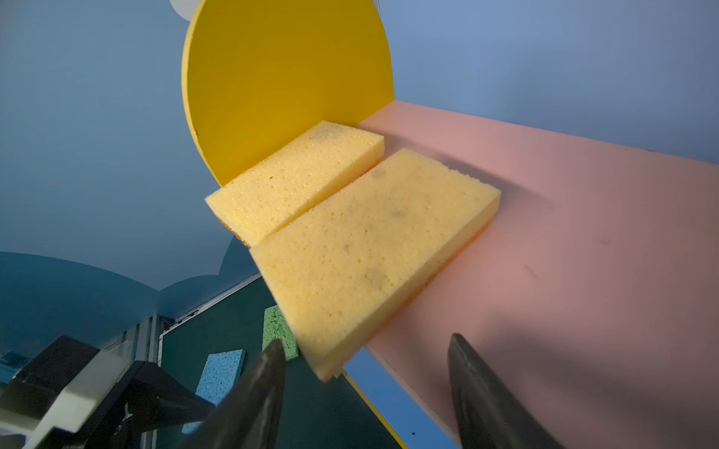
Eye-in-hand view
Between the pale yellow sponge near (345, 264) and the light blue sponge near (223, 365), which would max() with key set to pixel x return, the pale yellow sponge near (345, 264) or the light blue sponge near (223, 365)?
Answer:
the pale yellow sponge
If the pale yellow sponge near (345, 264) and the light blue sponge near (223, 365) swapped places, would the pale yellow sponge near (345, 264) end up closer to the camera than it is now?
Answer:
no
Seen from the camera, does reaching the light blue sponge near (223, 365) from its right put the hand between the pale yellow sponge near (345, 264) and the light blue sponge near (223, 365)?
Answer:
yes
If a portrait-mode effect kept the foreground crisp and blurred the background, which of the light blue sponge near (223, 365) or the pale yellow sponge near (345, 264) would end up sharper?
Answer:
the pale yellow sponge
A curtain is raised over the photo from its bottom edge. Which of the pale yellow sponge near (345, 264) or the light blue sponge near (223, 365) gets covered first?
Answer:
the light blue sponge
